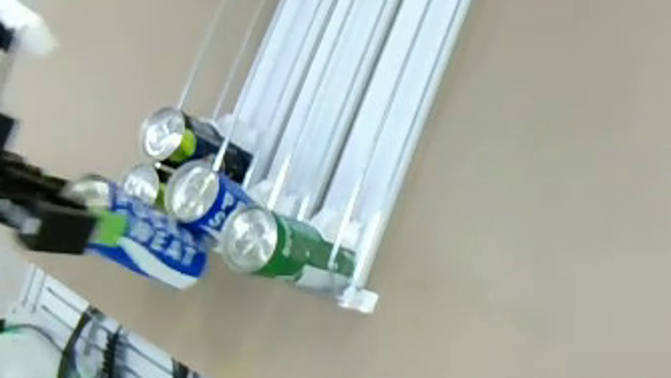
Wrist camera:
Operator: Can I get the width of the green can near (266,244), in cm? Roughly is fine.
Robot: 4 centimeters
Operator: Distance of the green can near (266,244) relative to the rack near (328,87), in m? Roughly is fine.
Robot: 0.23 meters
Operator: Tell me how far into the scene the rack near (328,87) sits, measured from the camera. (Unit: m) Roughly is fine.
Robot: 0.70 meters
